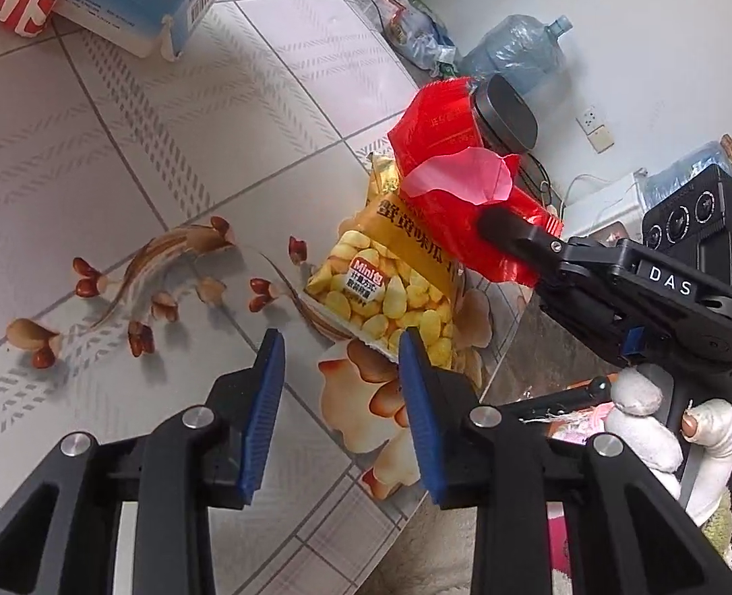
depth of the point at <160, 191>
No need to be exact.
Roughly 133 mm.

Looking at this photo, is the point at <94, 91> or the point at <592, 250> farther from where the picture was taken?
The point at <592, 250> is more distant.

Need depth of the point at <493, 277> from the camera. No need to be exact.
Depth: 192 mm.

